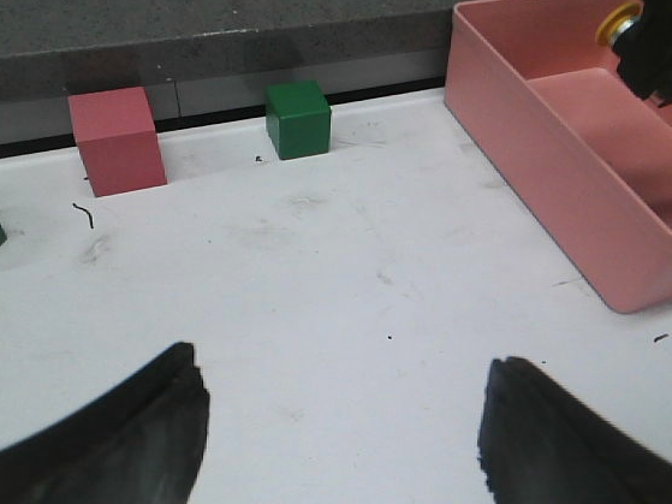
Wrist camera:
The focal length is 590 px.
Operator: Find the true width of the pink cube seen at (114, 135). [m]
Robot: Something like 0.058 metres.
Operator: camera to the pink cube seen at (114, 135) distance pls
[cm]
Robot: 45.8 centimetres from the camera.
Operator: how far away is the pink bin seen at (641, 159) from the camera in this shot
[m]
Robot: Depth: 0.591 metres.
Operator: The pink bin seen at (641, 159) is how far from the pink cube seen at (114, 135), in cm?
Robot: Around 48.8 centimetres.
